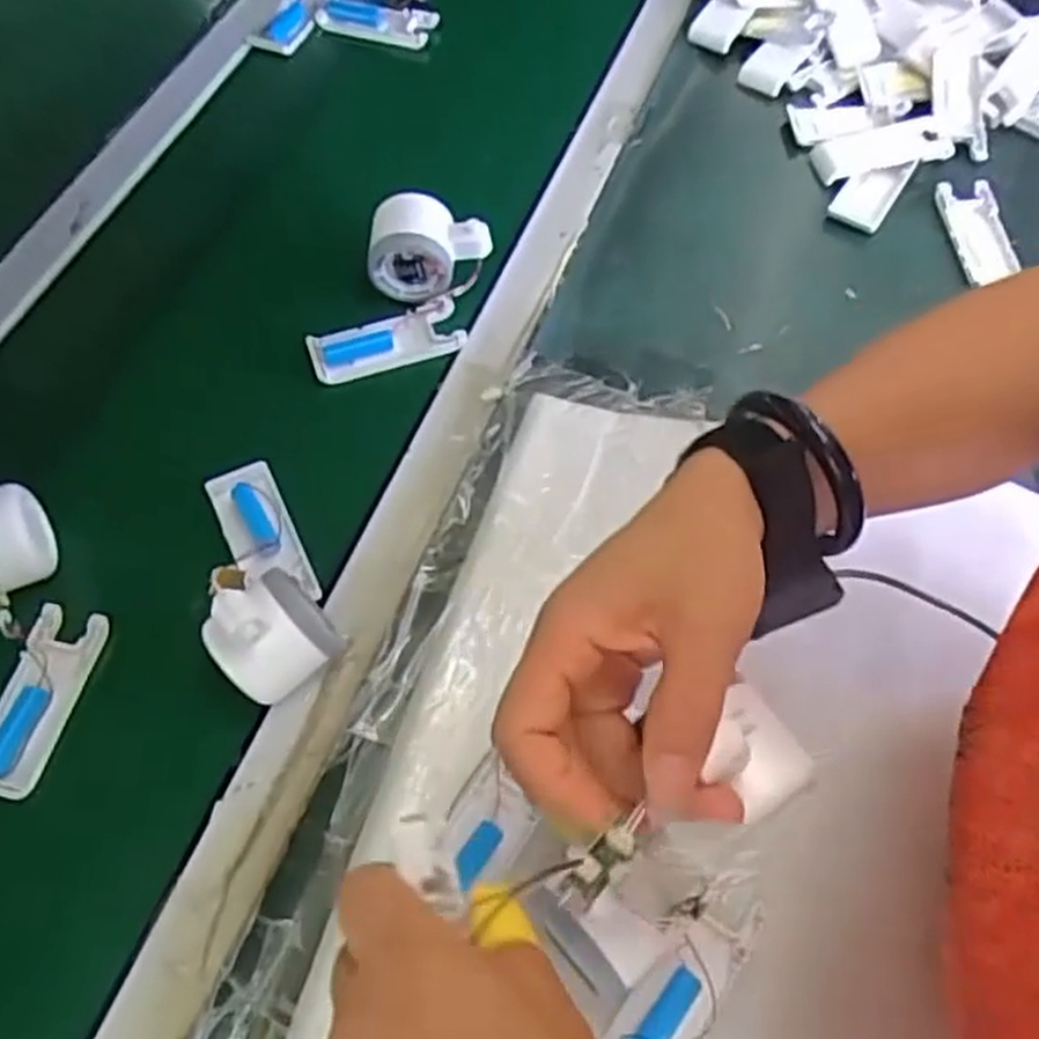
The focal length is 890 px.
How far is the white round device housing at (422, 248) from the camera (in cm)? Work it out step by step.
Edge pixels: (367, 248), (492, 248)
Real span ≈ 8.9 cm
Span in pixels = 492 - 367 = 125 px
Depth = focal length * real span / span in pixels = 890 * 8.9 / 125 = 63.4 cm
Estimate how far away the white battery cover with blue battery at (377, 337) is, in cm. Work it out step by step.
Edge pixels: (315, 376), (465, 330)
Real span ≈ 11.0 cm
Span in pixels = sqrt((465 - 315)^2 + (376 - 330)^2) = 157 px
Depth = focal length * real span / span in pixels = 890 * 11.0 / 157 = 62.4 cm
